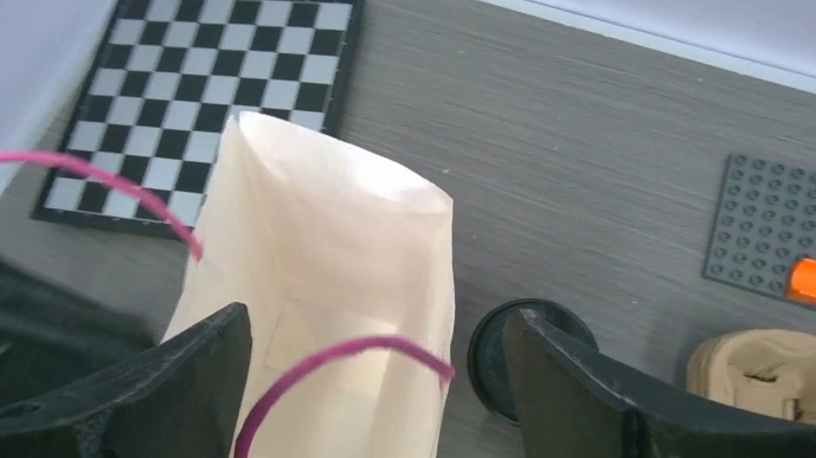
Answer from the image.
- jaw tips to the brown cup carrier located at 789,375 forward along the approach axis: 9.6 cm
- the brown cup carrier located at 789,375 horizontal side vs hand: right
